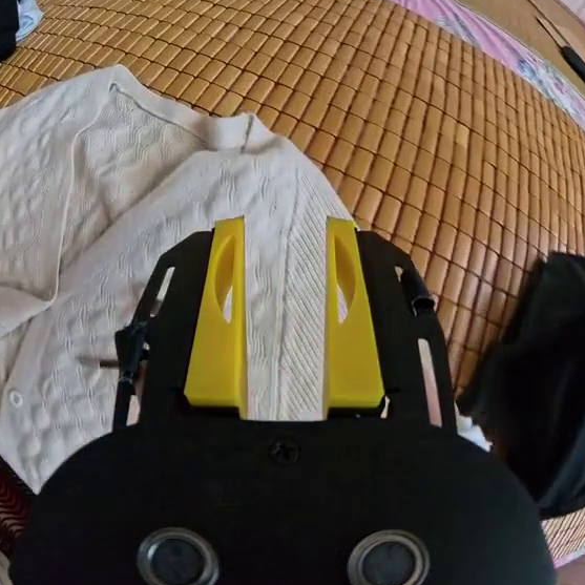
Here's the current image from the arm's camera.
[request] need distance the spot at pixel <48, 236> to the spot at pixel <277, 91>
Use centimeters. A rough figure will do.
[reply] 29 centimeters
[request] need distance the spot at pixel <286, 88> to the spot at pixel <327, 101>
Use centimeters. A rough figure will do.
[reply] 5 centimeters
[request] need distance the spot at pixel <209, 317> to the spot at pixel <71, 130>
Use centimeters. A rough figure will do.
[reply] 33 centimeters
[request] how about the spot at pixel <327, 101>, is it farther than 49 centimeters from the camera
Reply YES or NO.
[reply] NO
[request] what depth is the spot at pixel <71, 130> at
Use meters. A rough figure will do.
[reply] 0.24 meters
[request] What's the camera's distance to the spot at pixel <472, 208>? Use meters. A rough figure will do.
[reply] 0.30 meters
